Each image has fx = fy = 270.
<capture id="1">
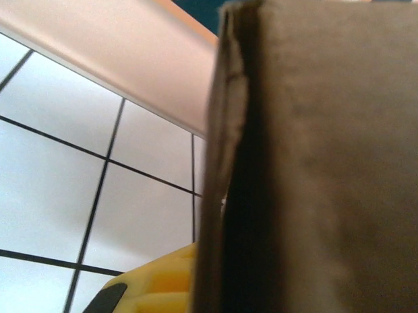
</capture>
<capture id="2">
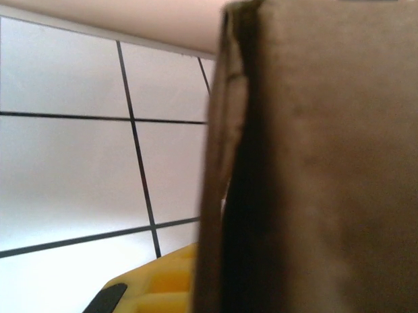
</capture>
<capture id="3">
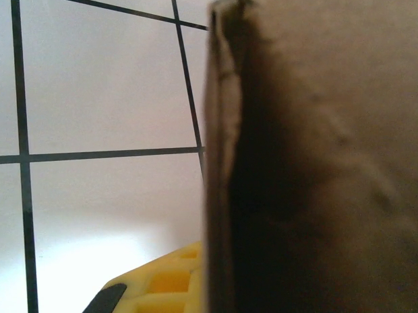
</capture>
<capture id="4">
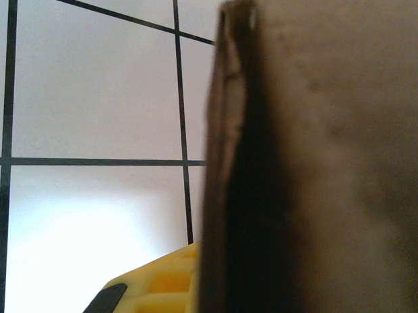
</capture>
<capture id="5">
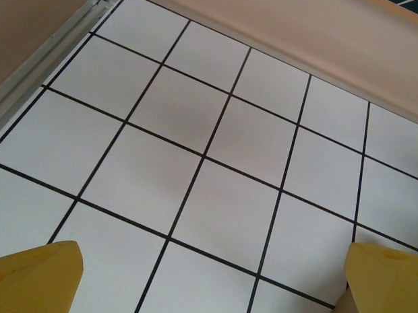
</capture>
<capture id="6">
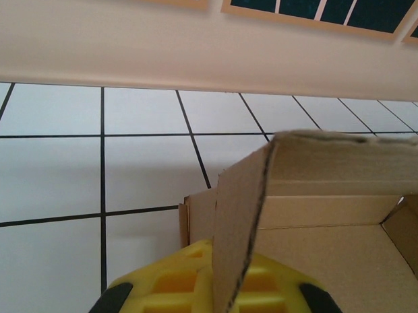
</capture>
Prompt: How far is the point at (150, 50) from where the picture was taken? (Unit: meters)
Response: 0.369 metres.

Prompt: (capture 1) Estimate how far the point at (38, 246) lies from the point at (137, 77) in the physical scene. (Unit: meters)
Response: 0.227 metres.

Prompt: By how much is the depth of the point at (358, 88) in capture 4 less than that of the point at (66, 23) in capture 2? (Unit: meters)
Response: 0.061 metres.

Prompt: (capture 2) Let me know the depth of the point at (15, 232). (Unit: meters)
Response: 0.166 metres.

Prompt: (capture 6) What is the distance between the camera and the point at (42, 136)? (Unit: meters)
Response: 0.268 metres.

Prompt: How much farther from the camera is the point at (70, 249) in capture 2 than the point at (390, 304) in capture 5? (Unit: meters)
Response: 0.104 metres.

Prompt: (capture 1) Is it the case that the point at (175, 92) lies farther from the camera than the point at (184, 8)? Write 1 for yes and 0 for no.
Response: 1

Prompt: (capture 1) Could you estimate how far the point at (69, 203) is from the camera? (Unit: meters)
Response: 0.205 metres.

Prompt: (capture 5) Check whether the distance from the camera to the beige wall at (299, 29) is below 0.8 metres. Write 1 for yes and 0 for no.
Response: 1

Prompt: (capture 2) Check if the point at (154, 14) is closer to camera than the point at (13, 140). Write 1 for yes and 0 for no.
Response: 0

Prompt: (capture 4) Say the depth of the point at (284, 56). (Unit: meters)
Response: 0.209 metres.

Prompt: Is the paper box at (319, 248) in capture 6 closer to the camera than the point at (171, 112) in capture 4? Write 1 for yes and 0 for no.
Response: 0

